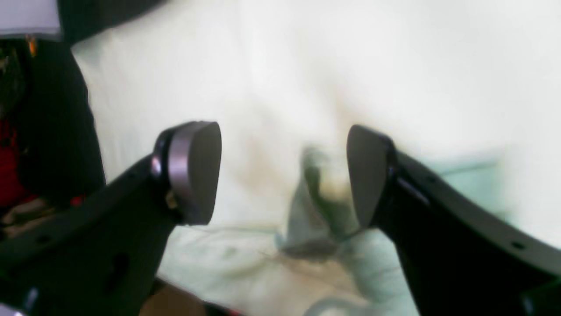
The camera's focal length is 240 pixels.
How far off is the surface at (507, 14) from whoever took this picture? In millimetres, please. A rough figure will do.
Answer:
119
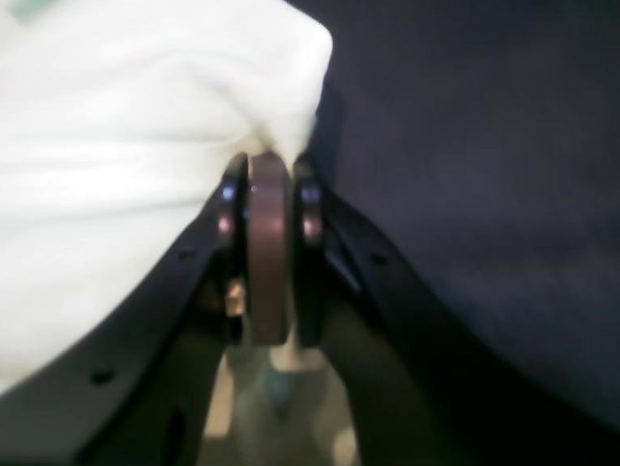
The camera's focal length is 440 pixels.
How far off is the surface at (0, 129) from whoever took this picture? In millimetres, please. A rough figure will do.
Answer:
136
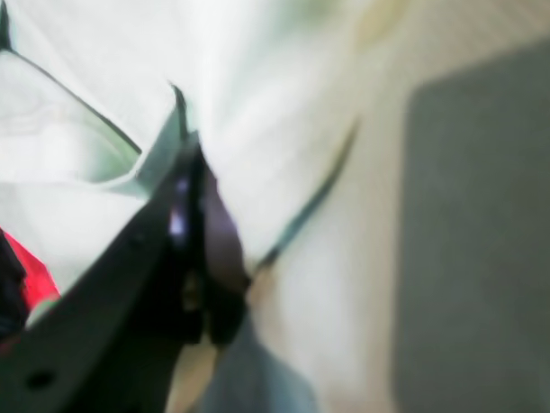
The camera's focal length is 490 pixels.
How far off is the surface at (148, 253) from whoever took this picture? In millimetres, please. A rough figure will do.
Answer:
80
